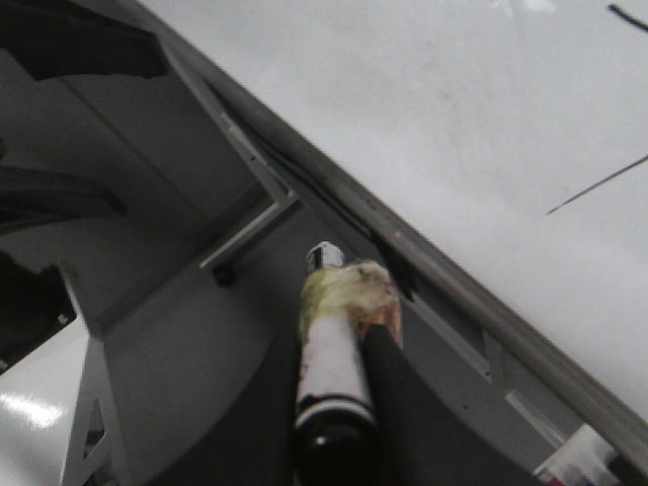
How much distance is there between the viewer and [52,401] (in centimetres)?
44.7

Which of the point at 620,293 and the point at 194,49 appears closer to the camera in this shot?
the point at 620,293

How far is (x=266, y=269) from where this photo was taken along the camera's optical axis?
1387 millimetres

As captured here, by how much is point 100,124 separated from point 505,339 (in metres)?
0.98

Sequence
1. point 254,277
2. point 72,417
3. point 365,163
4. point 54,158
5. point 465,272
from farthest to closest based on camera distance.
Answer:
point 254,277
point 54,158
point 72,417
point 365,163
point 465,272

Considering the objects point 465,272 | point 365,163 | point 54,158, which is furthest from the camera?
point 54,158

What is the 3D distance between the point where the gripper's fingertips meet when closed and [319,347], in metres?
0.02

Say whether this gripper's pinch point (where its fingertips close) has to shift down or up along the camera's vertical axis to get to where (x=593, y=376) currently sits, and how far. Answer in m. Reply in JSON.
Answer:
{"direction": "down", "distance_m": 0.032}

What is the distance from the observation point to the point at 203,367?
1300 mm

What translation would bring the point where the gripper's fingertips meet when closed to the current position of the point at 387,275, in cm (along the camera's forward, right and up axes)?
(1.5, 1.5, 2.0)

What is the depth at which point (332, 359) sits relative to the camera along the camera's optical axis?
93 millimetres

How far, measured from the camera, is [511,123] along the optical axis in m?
0.23

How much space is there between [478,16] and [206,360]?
1.22m

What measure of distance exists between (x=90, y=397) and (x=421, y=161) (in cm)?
38.1

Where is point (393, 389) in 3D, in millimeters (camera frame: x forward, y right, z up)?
(84, 11, -27)

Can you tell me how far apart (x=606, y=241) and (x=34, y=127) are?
1.01 meters

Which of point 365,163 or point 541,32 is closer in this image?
point 541,32

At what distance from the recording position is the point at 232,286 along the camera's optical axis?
139.4 centimetres

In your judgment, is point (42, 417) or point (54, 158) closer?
point (42, 417)

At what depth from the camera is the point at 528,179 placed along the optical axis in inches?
8.95

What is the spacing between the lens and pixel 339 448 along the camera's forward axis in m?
0.07

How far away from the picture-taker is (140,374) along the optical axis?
135.0 centimetres

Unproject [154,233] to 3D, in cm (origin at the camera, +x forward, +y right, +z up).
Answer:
(129.6, -45.3, -0.2)

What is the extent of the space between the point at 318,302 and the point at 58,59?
0.471 ft

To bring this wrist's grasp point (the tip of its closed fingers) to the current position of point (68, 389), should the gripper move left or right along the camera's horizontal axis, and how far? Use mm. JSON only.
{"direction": "left", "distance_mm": 232}

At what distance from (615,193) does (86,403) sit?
1.501ft

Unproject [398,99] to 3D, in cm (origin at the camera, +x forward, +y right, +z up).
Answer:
(27.9, 3.9, 7.4)
